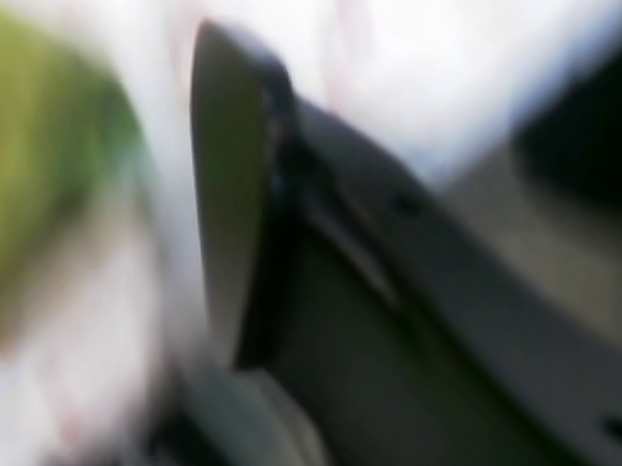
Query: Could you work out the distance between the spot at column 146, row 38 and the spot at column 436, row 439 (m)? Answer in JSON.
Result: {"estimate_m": 0.127}
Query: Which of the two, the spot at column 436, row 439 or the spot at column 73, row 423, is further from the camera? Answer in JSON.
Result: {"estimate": "spot at column 73, row 423"}
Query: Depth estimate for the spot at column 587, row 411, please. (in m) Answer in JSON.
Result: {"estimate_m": 0.064}
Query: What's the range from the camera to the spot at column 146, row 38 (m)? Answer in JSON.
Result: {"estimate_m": 0.174}
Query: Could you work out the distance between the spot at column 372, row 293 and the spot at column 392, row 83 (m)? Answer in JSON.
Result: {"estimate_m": 0.108}
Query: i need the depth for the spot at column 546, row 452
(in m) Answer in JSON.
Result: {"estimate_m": 0.061}
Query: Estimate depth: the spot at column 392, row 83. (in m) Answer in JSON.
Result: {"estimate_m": 0.178}
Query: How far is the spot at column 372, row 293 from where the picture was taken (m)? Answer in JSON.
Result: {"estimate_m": 0.077}
